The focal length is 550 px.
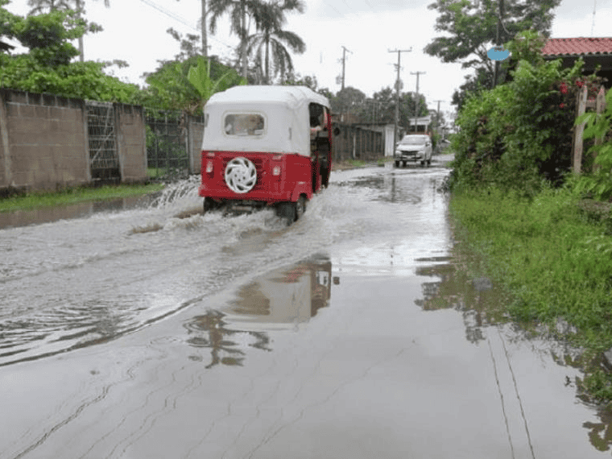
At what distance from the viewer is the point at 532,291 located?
4.85 metres

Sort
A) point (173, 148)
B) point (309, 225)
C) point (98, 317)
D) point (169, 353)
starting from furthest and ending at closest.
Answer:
point (173, 148)
point (309, 225)
point (98, 317)
point (169, 353)

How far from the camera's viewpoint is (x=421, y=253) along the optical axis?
7122 millimetres

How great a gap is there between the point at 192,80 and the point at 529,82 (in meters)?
14.2

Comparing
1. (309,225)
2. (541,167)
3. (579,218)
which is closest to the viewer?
(579,218)

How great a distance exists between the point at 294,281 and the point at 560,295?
2533 millimetres

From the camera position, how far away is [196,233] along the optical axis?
27.9 feet

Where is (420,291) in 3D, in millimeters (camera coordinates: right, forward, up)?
(1113, 5343, -605)

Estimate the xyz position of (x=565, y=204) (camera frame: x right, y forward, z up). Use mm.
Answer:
(3952, 8373, 386)

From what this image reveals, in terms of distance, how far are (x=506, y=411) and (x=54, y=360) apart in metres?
2.85

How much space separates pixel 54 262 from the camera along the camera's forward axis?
6376 millimetres

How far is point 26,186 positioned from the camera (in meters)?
13.6

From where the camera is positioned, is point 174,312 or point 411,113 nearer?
point 174,312

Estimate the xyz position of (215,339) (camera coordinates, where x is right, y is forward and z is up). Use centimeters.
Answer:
(-67, 406, -81)

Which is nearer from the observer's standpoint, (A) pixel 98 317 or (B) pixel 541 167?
(A) pixel 98 317

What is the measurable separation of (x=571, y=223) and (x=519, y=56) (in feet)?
20.9

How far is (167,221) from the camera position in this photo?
373 inches

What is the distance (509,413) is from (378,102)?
70.9 m

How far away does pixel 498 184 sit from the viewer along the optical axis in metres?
11.6

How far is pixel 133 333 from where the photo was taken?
164 inches

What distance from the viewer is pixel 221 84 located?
2631cm

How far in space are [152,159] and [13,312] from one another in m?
15.1
